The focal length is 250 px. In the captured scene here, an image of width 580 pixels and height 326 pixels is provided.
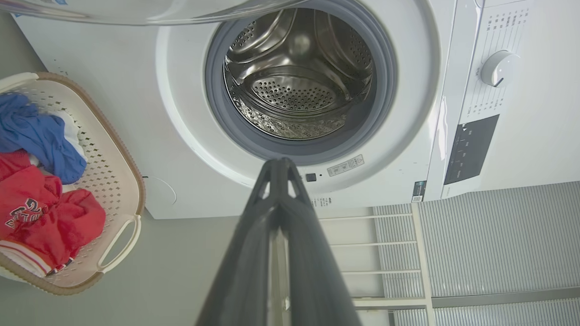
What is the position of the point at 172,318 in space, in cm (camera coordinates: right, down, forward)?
(-36.4, 48.4, 77.4)

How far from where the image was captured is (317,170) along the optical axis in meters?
0.558

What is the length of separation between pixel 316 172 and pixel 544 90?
1.526 ft

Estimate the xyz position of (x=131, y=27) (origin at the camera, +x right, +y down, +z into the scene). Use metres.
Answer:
(-0.256, -0.219, 0.377)

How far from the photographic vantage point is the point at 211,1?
1.189 ft

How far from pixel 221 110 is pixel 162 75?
4.69 inches

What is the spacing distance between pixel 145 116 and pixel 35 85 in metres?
0.169

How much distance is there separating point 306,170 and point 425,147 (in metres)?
0.249

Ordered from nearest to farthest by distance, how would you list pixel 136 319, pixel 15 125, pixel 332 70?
pixel 15 125 < pixel 136 319 < pixel 332 70

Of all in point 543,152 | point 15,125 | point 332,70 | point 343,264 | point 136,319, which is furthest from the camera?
point 343,264

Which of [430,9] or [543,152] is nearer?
[430,9]

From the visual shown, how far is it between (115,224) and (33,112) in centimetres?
23.5

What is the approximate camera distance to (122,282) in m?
0.608

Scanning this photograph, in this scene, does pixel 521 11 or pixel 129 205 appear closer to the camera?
pixel 521 11

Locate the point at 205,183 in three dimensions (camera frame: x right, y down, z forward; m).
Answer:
(-0.201, 0.049, 0.586)

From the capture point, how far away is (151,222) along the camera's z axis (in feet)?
2.364

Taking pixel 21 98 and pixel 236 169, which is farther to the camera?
pixel 236 169

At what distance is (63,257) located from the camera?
1.291 ft

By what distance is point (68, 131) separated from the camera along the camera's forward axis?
1.330 ft

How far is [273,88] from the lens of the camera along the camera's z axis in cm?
84.9

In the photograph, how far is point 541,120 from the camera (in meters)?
0.475

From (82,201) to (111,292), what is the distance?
0.256m

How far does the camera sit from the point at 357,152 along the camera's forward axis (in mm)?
519
